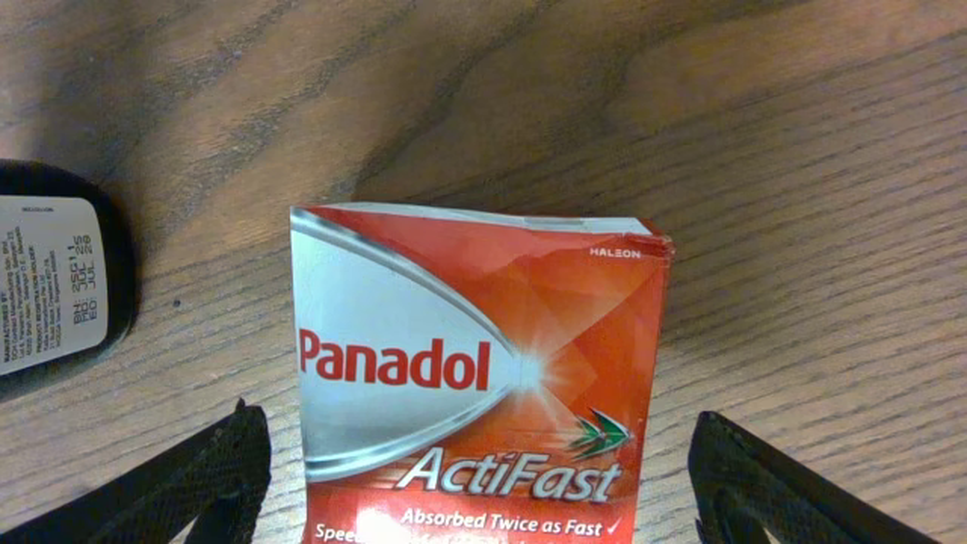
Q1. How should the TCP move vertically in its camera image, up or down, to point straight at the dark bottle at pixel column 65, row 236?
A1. up

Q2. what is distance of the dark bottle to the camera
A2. 0.108 metres

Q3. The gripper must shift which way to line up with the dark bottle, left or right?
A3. left

